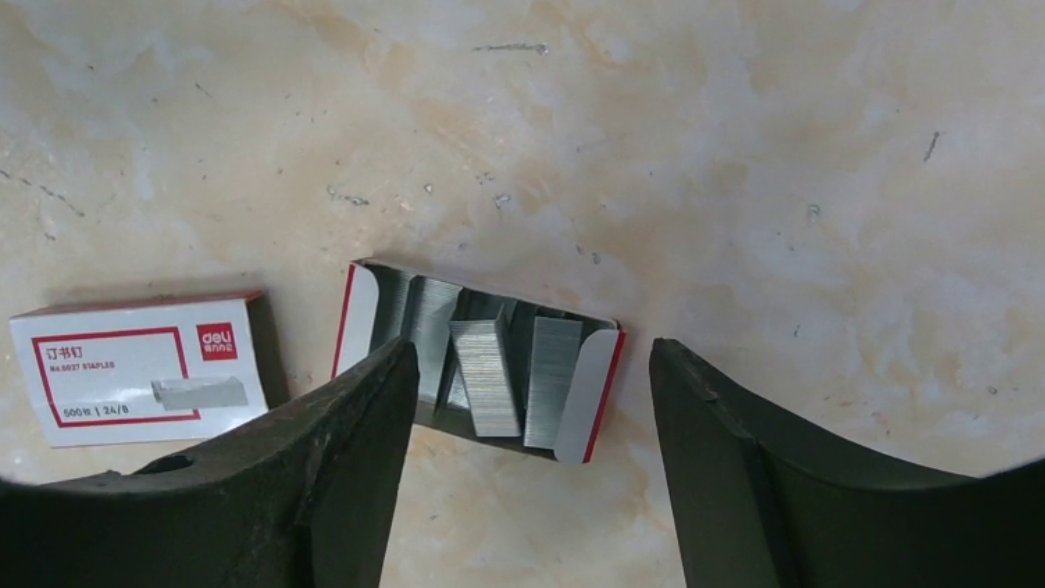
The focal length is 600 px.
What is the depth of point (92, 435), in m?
0.165
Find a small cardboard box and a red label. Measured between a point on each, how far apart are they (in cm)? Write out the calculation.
Small cardboard box: at (147, 371), depth ≈ 15.9 cm
Red label: at (218, 346), depth ≈ 15.6 cm
Offset in the image plane ≈ 2.2 cm
Depth offset = 15.9 - 15.6 = 0.3 cm
Distance = sqrt(offset in the image plane^2 + depth offset^2) = sqrt(2.2^2 + 0.3^2) = 2.2 cm
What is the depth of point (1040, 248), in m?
0.147
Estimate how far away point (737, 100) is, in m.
0.144
